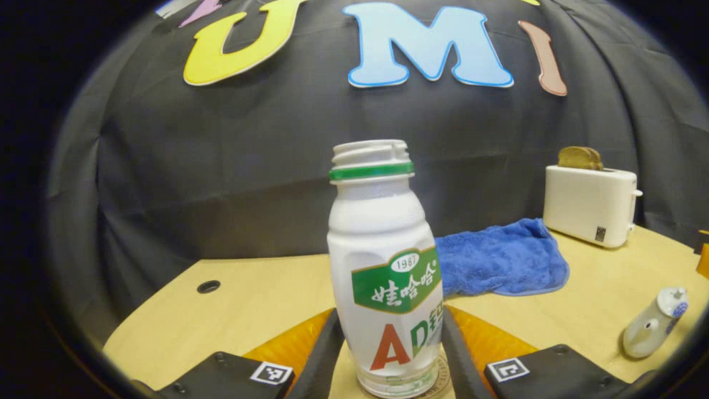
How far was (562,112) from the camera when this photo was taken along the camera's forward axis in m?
0.409

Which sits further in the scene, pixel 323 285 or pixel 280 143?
pixel 280 143

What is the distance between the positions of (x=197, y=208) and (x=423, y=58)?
2.231 ft

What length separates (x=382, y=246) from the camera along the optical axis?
0.086 meters

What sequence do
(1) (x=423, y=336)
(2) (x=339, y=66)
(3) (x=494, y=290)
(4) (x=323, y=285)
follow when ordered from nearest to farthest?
(1) (x=423, y=336)
(3) (x=494, y=290)
(4) (x=323, y=285)
(2) (x=339, y=66)

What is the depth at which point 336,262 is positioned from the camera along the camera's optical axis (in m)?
0.095

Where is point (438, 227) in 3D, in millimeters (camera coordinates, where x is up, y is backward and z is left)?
(-70, -479, -184)

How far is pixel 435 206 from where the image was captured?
1.540ft

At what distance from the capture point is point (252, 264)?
1.633 feet

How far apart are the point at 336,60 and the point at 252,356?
1.840 ft

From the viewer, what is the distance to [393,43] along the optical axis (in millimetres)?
415

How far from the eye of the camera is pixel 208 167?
470mm

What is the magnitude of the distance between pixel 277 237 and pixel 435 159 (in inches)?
15.64

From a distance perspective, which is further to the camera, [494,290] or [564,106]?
[564,106]

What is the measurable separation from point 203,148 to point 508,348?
634mm

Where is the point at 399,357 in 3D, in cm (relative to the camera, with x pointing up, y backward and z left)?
(-9.2, -9.0, -2.0)

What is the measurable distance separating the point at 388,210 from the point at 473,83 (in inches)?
20.56

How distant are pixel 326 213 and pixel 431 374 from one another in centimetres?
40.6

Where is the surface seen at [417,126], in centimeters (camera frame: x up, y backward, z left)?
(17.5, -44.3, -12.7)

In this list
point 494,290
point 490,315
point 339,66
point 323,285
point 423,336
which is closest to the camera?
point 423,336

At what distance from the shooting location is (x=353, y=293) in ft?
0.297

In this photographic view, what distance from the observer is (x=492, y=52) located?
0.399m

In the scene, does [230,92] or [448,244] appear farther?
[230,92]
